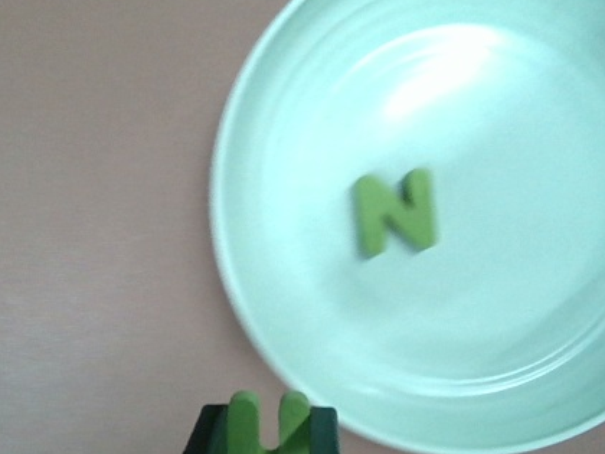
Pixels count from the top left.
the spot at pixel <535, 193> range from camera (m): 0.23
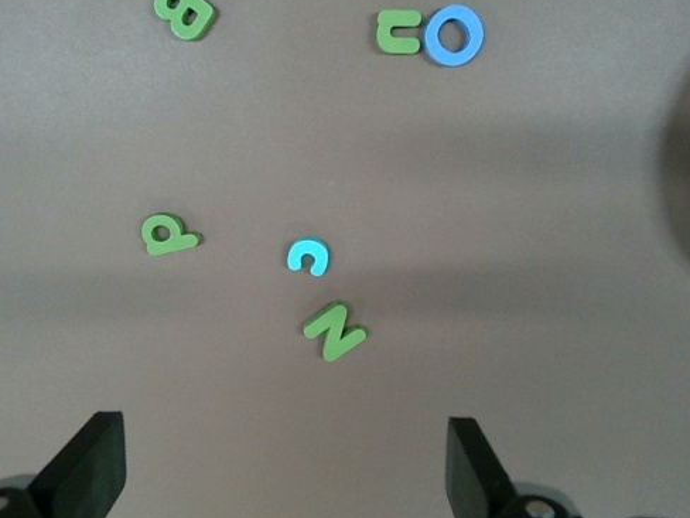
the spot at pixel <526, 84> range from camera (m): 0.33
